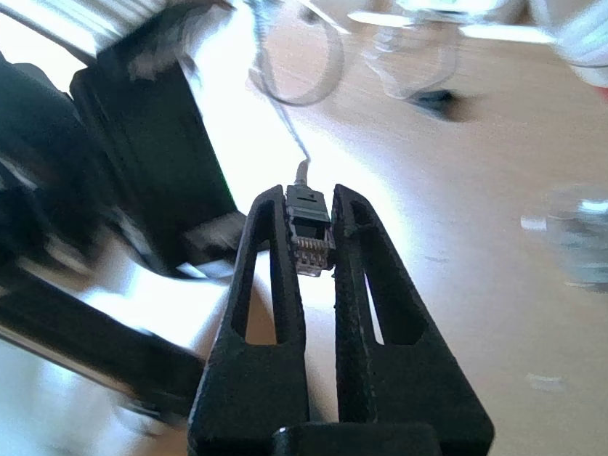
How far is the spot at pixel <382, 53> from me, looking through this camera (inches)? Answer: Close to 25.0 in.
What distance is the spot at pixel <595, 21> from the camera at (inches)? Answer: It's 10.7 in away.
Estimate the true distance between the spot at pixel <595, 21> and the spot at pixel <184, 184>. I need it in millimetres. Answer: Approximately 248 mm.
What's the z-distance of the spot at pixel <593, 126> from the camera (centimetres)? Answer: Roughly 37.8 cm from the viewpoint.
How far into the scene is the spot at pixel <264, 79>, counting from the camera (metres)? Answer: Approximately 0.912 m.
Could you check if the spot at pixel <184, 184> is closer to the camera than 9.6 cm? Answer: No.
